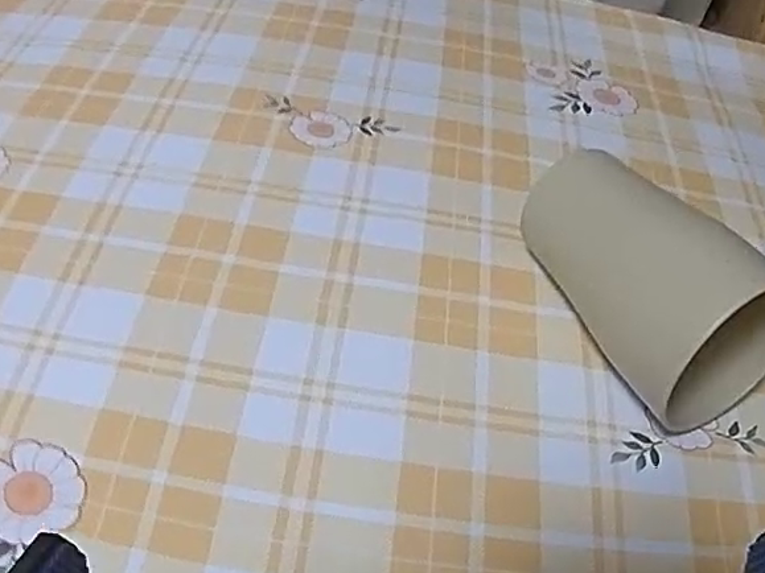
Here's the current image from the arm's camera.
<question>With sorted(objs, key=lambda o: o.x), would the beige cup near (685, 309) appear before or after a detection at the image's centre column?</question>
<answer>After.</answer>
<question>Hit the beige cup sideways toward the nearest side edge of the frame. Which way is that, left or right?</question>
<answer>Right.</answer>
